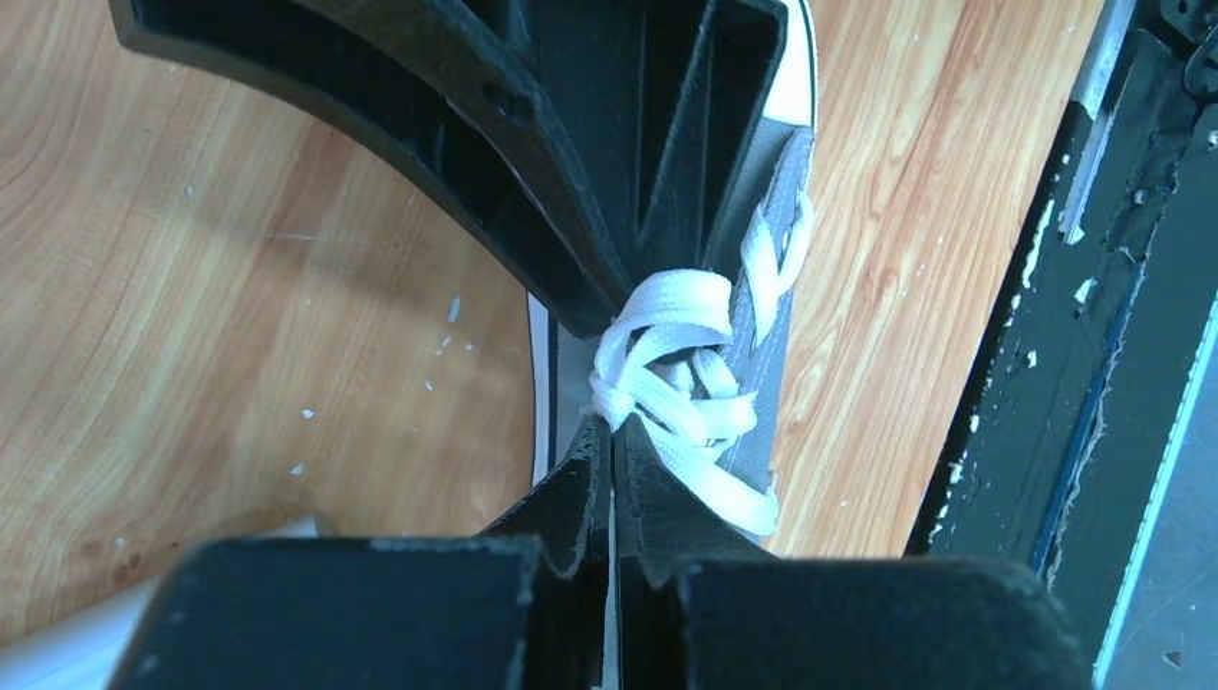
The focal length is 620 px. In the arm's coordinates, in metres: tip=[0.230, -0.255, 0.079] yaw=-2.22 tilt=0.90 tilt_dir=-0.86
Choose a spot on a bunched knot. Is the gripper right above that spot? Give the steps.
Bunched knot: at (675, 377)
Going straight down, the gripper lands at: (562, 397)
Error right in the picture ≈ 0.017 m
Error up in the picture ≈ 0.011 m
Picture right, in the arm's axes = (cos(yaw), sin(yaw)) = (cos(-2.22), sin(-2.22)) = (-0.605, -0.797)
Picture up, in the arm's axes = (-sin(yaw), cos(yaw)) = (0.797, -0.605)
Move = error right * picture right + error up * picture up = 0.017 * (-0.605, -0.797) + 0.011 * (0.797, -0.605) = (-0.002, -0.020) m
New position = tip + move = (0.230, -0.255) + (-0.002, -0.020) = (0.228, -0.275) m
Length of the move = sqrt((-0.002)^2 + (-0.020)^2) = 0.02010 m
Lined up (within 0.02 m)? 0.02010 >= 0.02, so no
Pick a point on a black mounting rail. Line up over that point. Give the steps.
Black mounting rail: at (1092, 289)
Going straight down, the gripper lands at: (562, 397)
Error right in the picture ≈ 0.254 m
Error up in the picture ≈ 0.048 m
Picture right, in the arm's axes = (cos(yaw), sin(yaw)) = (cos(-2.22), sin(-2.22)) = (-0.605, -0.797)
Picture up, in the arm's axes = (-sin(yaw), cos(yaw)) = (0.797, -0.605)
Move = error right * picture right + error up * picture up = 0.254 * (-0.605, -0.797) + 0.048 * (0.797, -0.605) = (-0.115, -0.231) m
New position = tip + move = (0.230, -0.255) + (-0.115, -0.231) = (0.115, -0.486) m
Length of the move = sqrt((-0.115)^2 + (-0.231)^2) = 0.258 m
Lined up before the move (within 0.02 m)? 0.258 >= 0.02, so no
